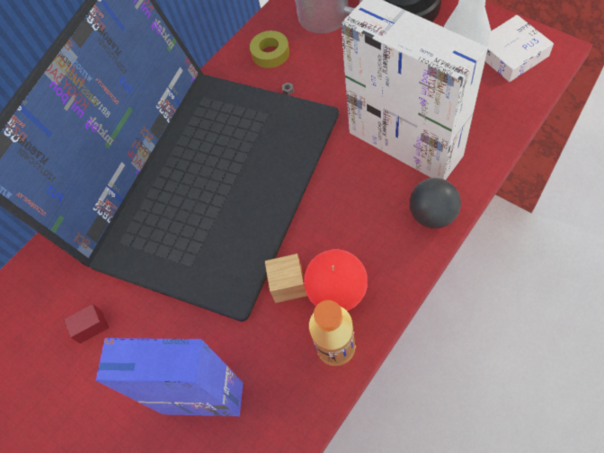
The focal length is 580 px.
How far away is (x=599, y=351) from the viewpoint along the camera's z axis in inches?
58.63

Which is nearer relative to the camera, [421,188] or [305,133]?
[421,188]

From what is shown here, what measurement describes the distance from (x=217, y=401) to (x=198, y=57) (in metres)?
0.909

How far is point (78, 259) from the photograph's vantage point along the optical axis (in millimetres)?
778

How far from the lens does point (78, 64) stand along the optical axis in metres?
0.728

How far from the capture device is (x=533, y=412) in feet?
4.735

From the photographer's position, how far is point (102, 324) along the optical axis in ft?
2.452

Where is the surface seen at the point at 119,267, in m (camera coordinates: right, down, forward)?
(-0.243, 0.055, 0.789)

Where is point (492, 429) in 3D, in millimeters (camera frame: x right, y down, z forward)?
(479, 508, 1437)

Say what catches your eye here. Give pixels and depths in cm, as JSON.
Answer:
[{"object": "cube", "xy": [285, 278], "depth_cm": 72.0}, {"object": "laptop", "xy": [151, 159], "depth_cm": 86.4}, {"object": "box", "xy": [410, 85], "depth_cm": 67.8}]

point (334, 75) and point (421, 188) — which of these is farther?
point (334, 75)

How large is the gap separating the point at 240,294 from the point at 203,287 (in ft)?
0.166

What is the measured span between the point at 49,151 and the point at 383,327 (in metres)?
0.459

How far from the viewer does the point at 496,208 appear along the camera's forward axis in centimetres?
171.2

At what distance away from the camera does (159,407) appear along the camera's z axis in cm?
66.0

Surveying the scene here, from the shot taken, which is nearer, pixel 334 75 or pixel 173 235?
pixel 173 235

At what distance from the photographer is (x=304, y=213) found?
807mm

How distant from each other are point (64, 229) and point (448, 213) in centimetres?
48.7
